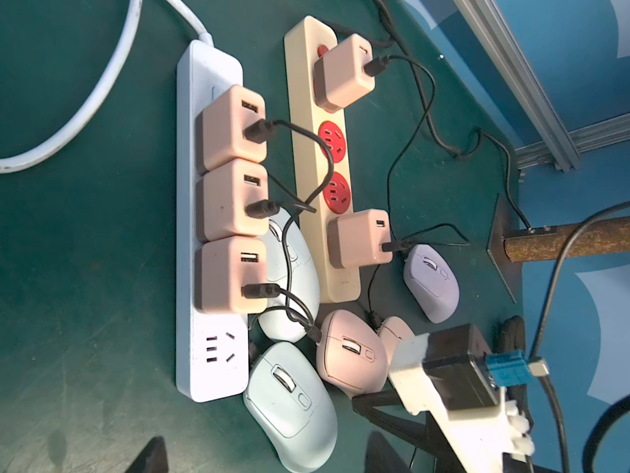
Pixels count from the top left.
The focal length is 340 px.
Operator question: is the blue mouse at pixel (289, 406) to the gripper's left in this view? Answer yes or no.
no
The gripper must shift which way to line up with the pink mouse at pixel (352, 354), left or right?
right
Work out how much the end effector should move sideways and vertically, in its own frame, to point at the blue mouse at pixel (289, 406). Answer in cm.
1.7 cm right, 11.9 cm down
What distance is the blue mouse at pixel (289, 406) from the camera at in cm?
24.5 cm
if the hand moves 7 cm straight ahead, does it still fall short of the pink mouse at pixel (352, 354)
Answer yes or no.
yes
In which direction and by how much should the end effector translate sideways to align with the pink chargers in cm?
1.9 cm left
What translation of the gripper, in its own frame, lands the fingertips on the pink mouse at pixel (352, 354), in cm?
7.1 cm right, 11.4 cm down, 15.1 cm forward
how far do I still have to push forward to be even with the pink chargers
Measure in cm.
9.2 cm
